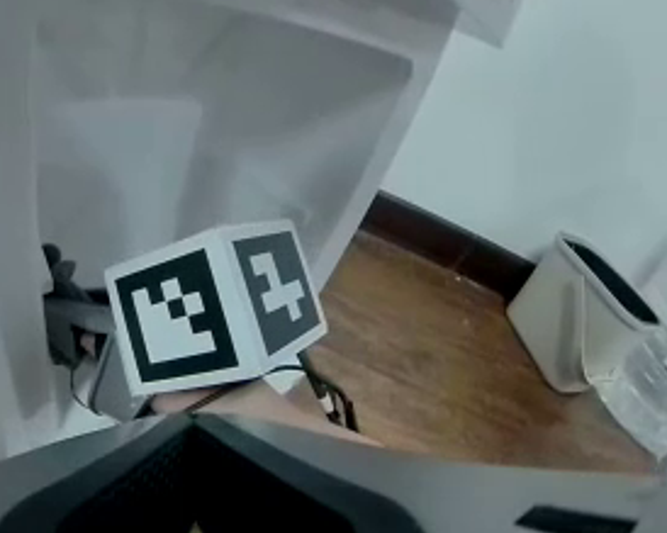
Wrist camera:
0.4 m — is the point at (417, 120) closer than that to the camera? No
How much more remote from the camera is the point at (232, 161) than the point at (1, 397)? Approx. 0.228 m
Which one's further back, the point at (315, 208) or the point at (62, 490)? The point at (315, 208)
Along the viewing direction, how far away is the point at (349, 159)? Approx. 0.281 m
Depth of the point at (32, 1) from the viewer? Approx. 0.053 m
